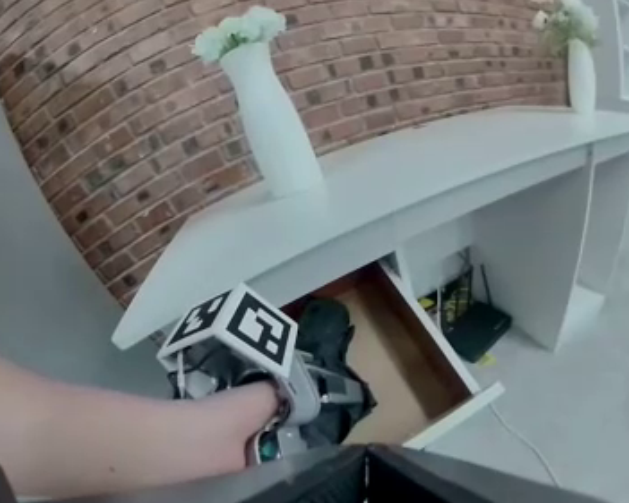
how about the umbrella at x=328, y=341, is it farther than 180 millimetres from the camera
yes
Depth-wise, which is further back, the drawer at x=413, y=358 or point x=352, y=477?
the drawer at x=413, y=358
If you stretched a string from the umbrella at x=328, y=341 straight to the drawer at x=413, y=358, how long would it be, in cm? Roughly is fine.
17 centimetres
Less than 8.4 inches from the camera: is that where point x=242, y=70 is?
no
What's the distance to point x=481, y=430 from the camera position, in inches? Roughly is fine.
23 inches
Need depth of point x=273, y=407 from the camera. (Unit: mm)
181 millimetres
